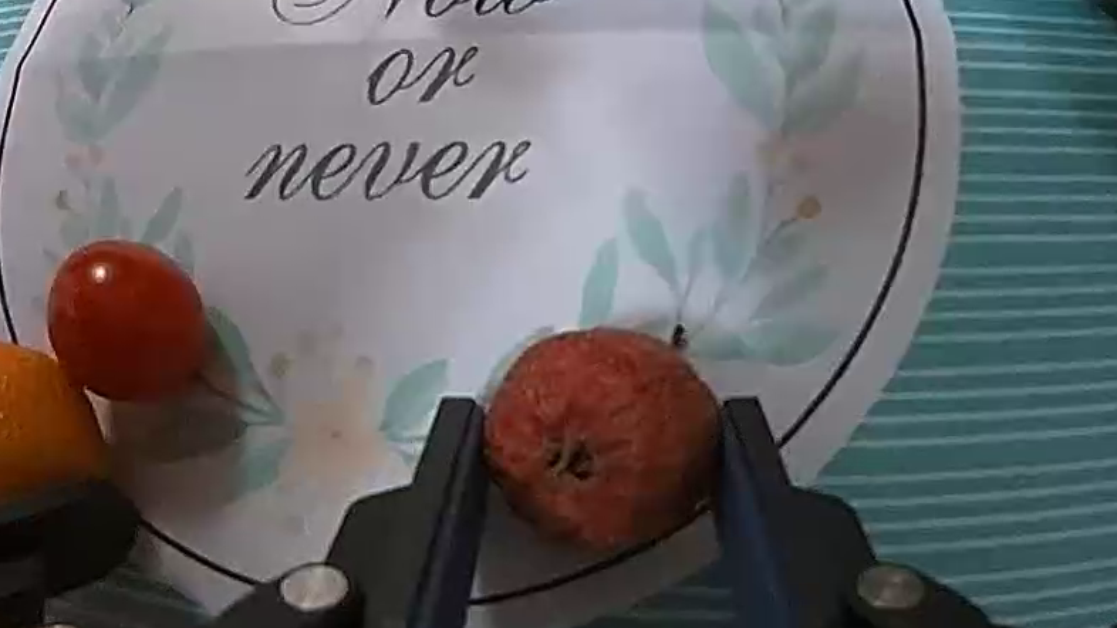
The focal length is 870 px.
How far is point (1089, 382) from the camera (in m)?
0.123
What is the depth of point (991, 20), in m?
0.149
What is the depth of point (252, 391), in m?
0.135
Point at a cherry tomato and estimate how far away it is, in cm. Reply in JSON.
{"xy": [124, 306], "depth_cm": 12.0}
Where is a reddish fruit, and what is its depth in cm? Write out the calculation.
Pixel: (597, 426)
Edge pixels: (483, 439), (716, 439)
Apparent size = 716 - 483 = 233 px
True size ≈ 3.1 cm
Distance from the camera = focal length · true size / apparent size = 870 · 3.1 / 233 = 11.6 cm
